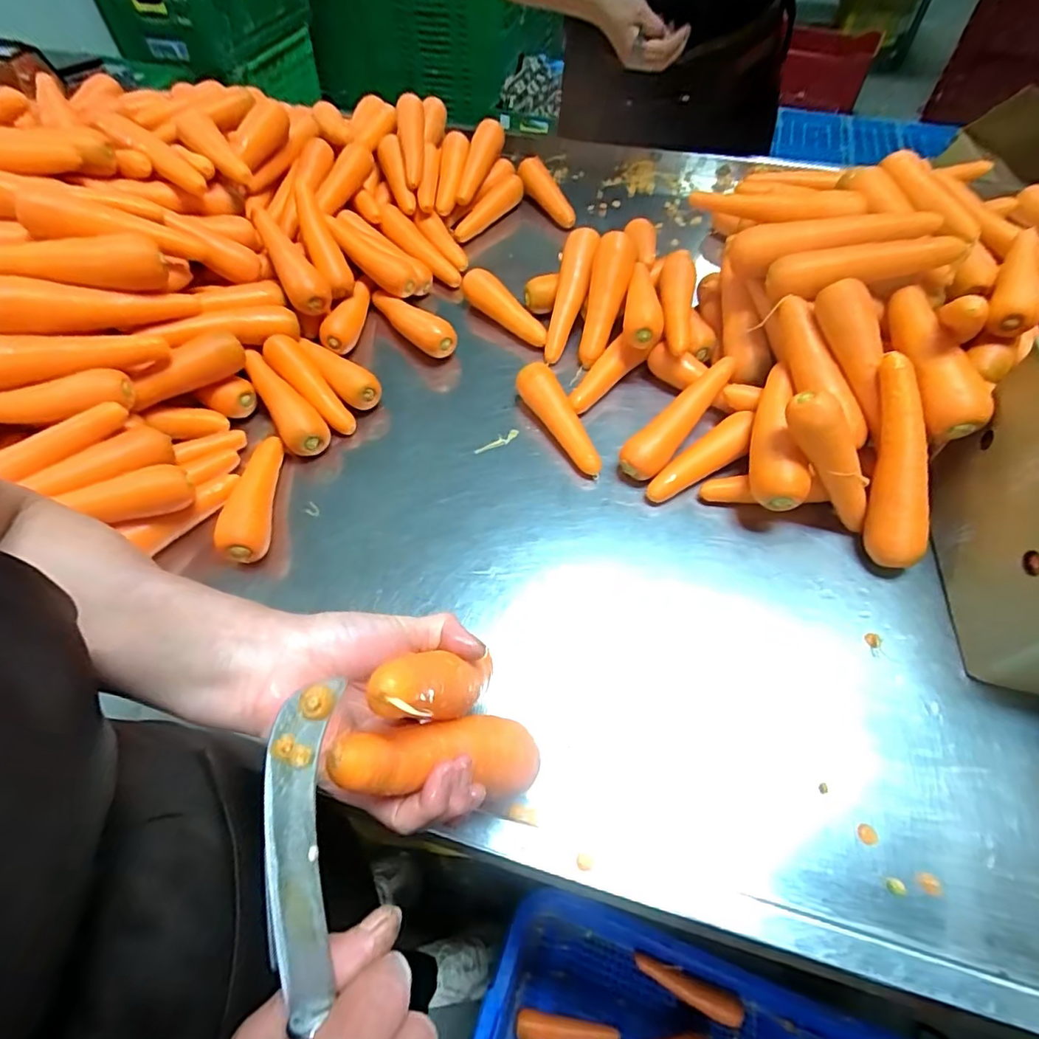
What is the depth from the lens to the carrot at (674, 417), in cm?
60.9
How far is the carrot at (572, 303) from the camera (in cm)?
71.2
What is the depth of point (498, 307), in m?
0.730
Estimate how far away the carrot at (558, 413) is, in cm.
62.1
